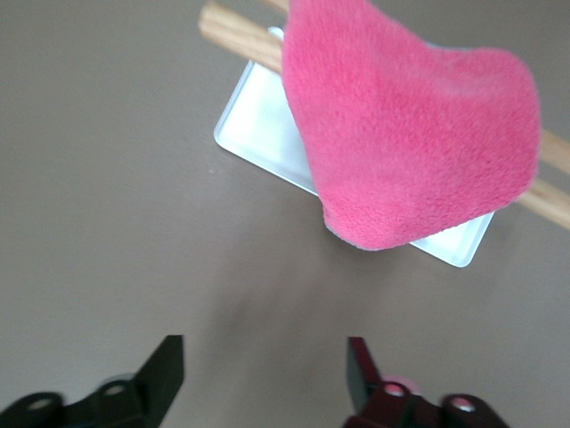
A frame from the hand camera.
[request] How far back from the lens is the surface at (299,285)? Measure in cm. Tell me briefly.
[reply] The scene depth at the surface at (299,285) is 28.5 cm.
[request] How far away from the viewer does the surface at (547,171) sit? Measure in cm. Answer in a sentence.
[reply] Measured from the camera, the surface at (547,171) is 30.1 cm away.
[request] What is the distance between the camera and the surface at (130,47)? Measure in cm. Answer in a sentence.
[reply] In this image, the depth of the surface at (130,47) is roughly 27.5 cm.
